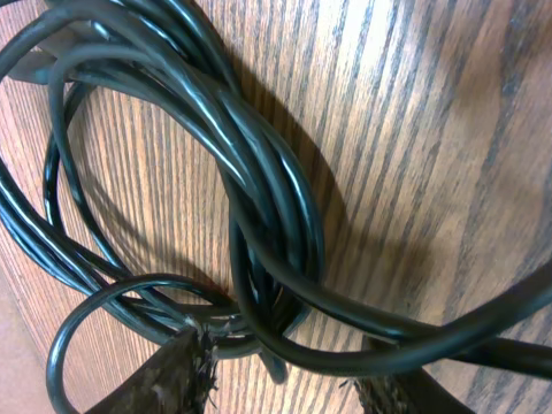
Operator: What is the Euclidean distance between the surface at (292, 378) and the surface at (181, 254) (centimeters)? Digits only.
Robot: 6.7
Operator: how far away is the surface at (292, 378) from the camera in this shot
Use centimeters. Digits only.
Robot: 14.8
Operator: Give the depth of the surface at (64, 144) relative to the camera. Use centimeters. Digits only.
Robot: 14.3
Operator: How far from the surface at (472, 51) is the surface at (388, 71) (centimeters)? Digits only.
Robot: 1.7
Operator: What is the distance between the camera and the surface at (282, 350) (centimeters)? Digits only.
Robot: 8.4
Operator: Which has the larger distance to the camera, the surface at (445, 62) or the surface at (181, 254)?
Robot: surface at (181, 254)
